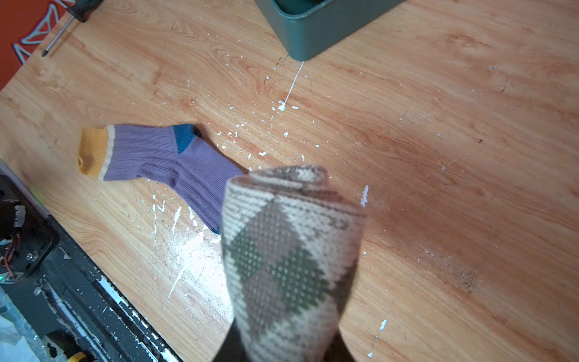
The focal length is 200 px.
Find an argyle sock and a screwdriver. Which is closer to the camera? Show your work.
Argyle sock: at (292, 229), depth ≈ 5.3 cm
Screwdriver: at (77, 13), depth ≈ 42.4 cm
Comparison: 5.3 < 42.4
Answer: argyle sock
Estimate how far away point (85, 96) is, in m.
0.39
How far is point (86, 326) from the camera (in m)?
0.29
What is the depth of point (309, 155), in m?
0.29
